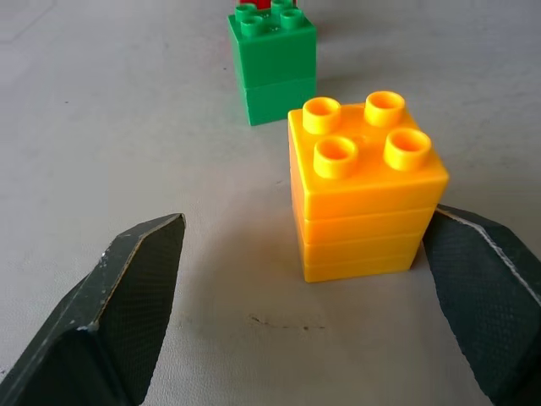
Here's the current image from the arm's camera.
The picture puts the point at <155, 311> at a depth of 2.9 in.
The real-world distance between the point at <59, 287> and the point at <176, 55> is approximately 5.8 in.
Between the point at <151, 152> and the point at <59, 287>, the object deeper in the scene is the point at <151, 152>.
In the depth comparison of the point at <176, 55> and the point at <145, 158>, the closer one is the point at <145, 158>.
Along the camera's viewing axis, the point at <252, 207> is 4.7 in out.
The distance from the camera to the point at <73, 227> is 4.7 in.
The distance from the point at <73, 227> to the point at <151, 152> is 1.7 in.
